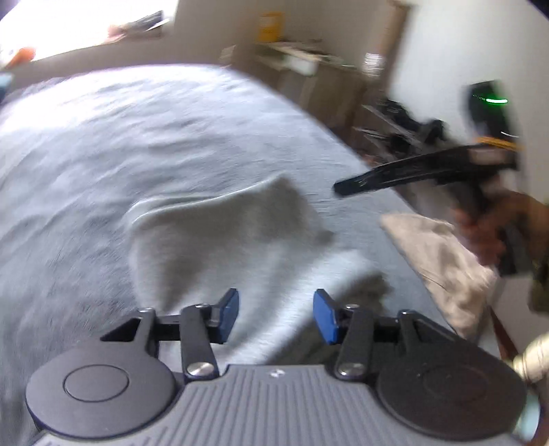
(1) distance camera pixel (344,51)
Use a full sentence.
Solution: The estimated depth of pixel (344,51) from the camera is 1523 mm.
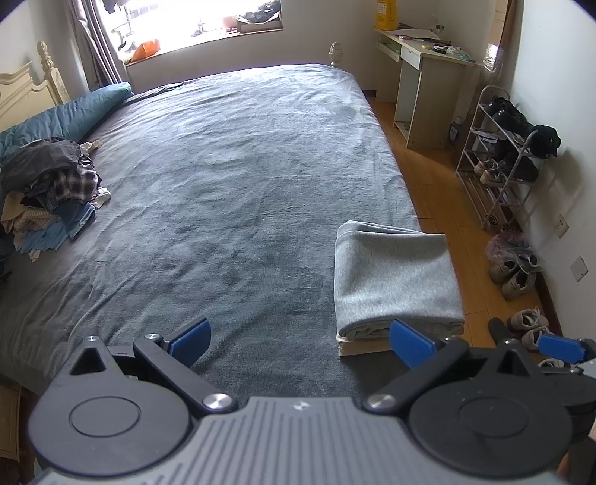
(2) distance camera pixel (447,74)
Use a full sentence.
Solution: The estimated depth of pixel (447,74) from the camera is 1185 mm.
